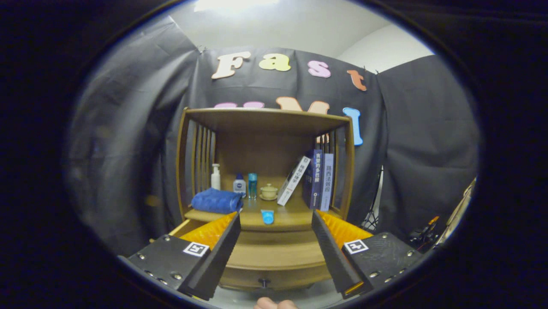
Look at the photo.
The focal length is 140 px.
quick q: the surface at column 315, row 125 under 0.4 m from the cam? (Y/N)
N
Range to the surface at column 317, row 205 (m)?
0.517 m
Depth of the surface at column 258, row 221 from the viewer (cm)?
39.9 cm
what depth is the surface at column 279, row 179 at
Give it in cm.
71.9 cm
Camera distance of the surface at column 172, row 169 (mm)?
653 mm
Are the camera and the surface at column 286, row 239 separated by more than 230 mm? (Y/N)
Y
